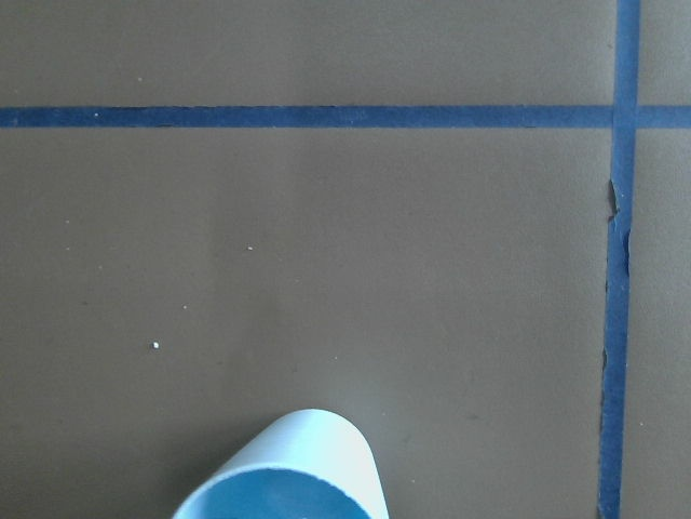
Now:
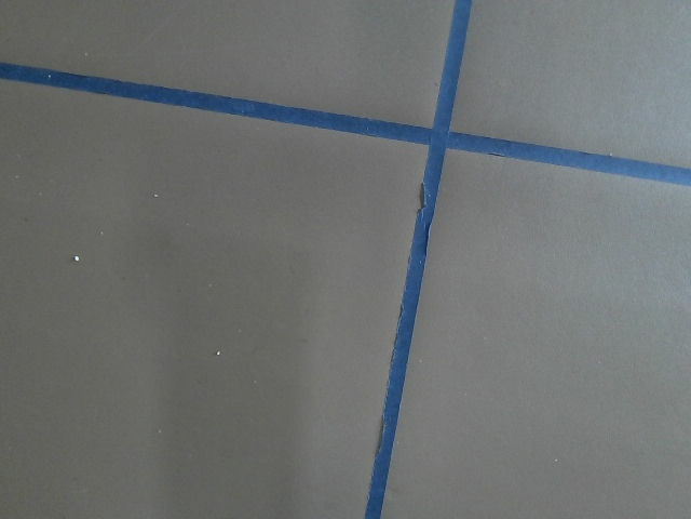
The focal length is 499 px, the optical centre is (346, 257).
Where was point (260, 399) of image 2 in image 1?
[424, 505]
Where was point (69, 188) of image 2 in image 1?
[137, 255]
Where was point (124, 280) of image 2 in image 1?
[222, 366]
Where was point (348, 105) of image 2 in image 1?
[493, 91]
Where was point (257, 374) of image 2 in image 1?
[415, 471]
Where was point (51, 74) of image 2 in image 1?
[98, 111]
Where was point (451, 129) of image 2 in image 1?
[640, 102]
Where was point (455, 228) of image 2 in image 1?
[664, 235]
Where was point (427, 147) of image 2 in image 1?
[609, 131]
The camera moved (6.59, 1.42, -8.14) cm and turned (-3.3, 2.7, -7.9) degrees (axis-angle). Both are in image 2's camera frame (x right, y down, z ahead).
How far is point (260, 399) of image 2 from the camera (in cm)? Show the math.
Match in image 1: (424, 505)
Lens distortion: small
Without the rotation = (424, 505) rotated by (3.3, -2.7, 7.9) degrees = (367, 476)
Shift in x = 367 − 260 = 107 px
Pixels from centre = 367 − 346 = 21 px
Depth = (focal length × move right − pixels from centre × move ahead) ÷ shift = (499 × 6.59 − 21 × (-8.14)) ÷ 107 = (3288.41 − (-170.94)) ÷ 107 = 3459.35 ÷ 107 = 32.3 cm
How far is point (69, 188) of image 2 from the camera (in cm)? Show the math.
Match in image 1: (137, 255)
Lens distortion: small
Without the rotation = (137, 255) rotated by (3.3, -2.7, 7.9) degrees = (112, 195)
Shift in x = 112 − 69 = 43 px
Pixels from centre = 112 − 346 = -234 px
Depth = (focal length × move right − pixels from centre × move ahead) ÷ shift = (499 × 6.59 − (-234) × (-8.14)) ÷ 43 = (3288.41 − 1904.76) ÷ 43 = 1383.65 ÷ 43 = 32.2 cm
